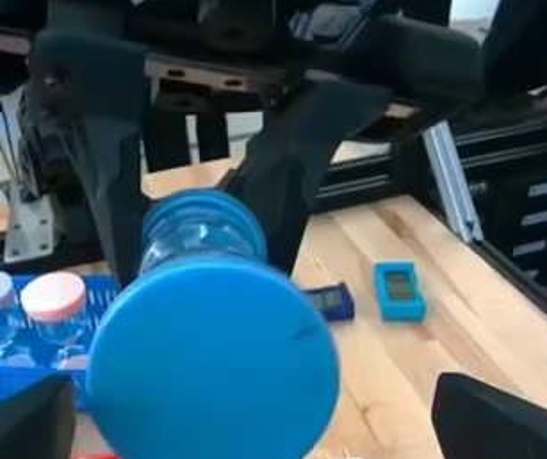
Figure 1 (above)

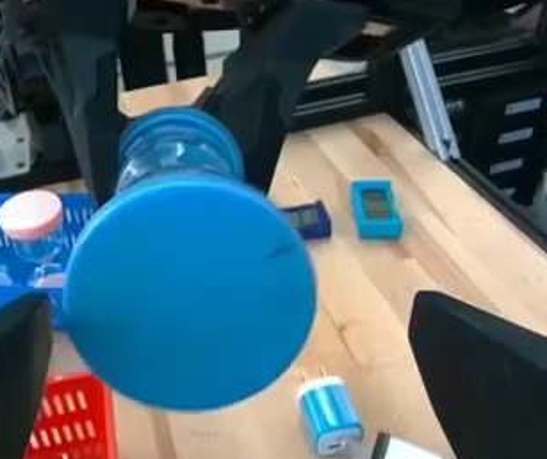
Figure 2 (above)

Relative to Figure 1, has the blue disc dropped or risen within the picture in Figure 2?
risen
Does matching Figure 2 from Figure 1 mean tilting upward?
no
